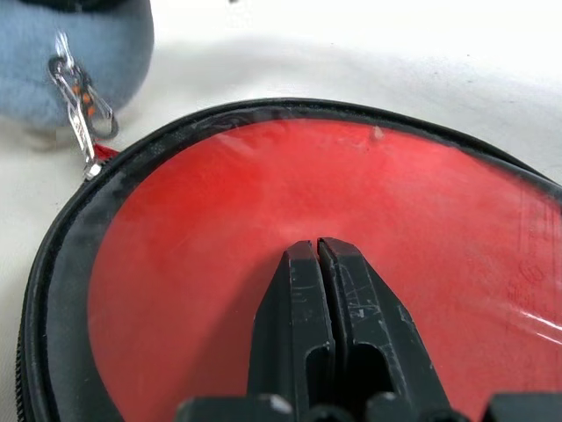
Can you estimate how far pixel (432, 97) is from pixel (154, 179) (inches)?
8
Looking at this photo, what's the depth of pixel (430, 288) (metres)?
0.11
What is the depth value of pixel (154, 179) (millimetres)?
122
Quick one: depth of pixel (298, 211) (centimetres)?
12
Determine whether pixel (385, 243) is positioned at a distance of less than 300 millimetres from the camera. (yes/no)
Yes.
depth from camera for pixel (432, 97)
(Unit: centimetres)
23
